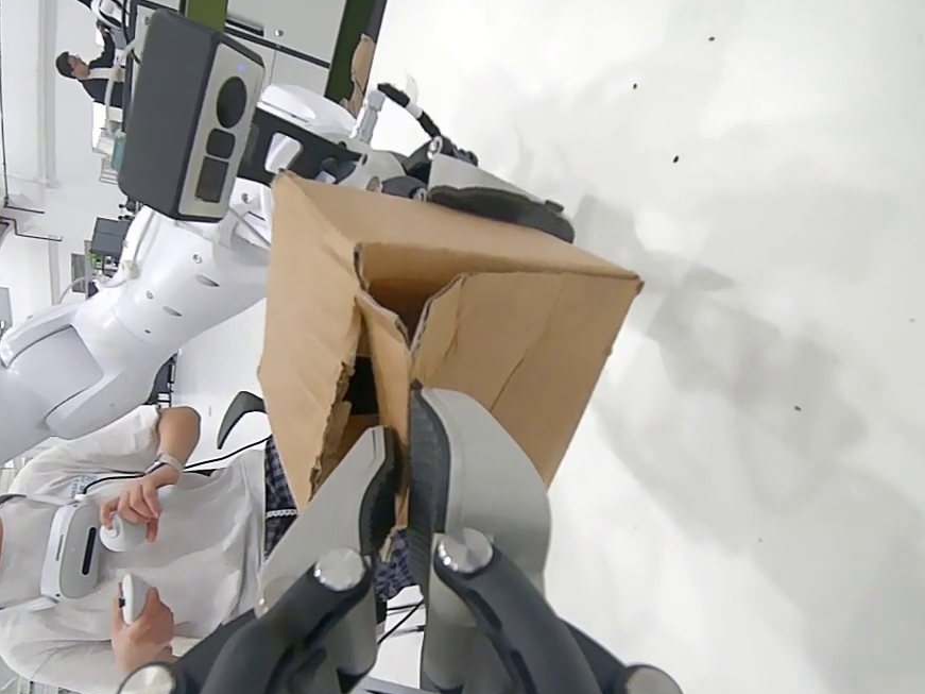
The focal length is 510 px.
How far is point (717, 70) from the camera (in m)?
0.213
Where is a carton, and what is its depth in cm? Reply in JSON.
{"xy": [506, 336], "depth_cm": 13.9}
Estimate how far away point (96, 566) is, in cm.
78.7
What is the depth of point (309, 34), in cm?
123.4
